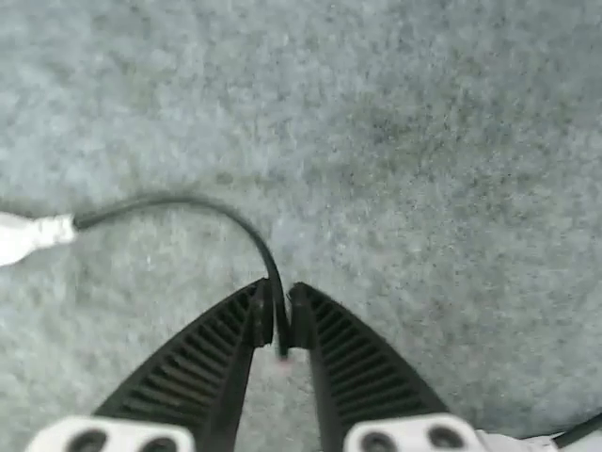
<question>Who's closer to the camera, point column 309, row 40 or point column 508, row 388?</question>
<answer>point column 309, row 40</answer>
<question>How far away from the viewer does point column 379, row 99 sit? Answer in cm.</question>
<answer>15.9 cm</answer>
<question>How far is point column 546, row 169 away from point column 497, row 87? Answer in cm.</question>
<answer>3.9 cm</answer>
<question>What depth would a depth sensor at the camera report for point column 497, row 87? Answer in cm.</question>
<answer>15.8 cm</answer>
